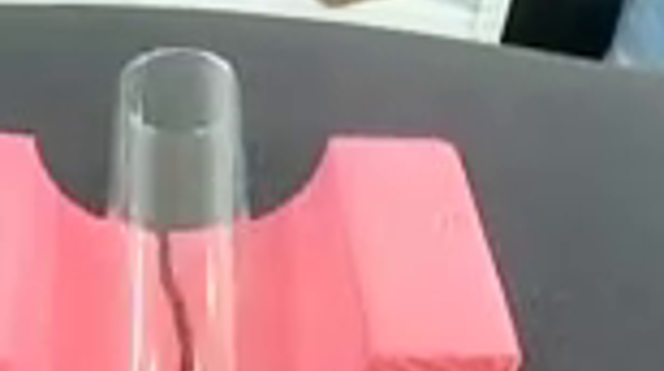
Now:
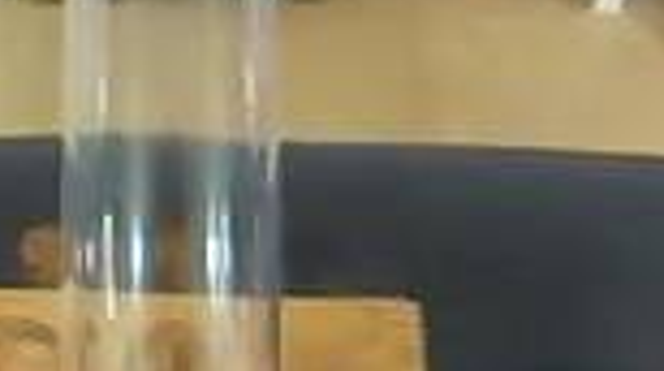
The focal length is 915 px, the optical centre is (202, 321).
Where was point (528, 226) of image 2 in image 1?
out of view
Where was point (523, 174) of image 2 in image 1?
out of view
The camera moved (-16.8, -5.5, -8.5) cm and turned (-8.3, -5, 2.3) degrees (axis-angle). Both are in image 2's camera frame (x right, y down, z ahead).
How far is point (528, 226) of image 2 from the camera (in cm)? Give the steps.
Same point in image 1: out of view, so can't triangulate
Depth by eye ≈ 28.2 cm
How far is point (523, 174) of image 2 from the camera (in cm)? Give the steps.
Same point in image 1: out of view, so can't triangulate
Depth by eye ≈ 29.4 cm
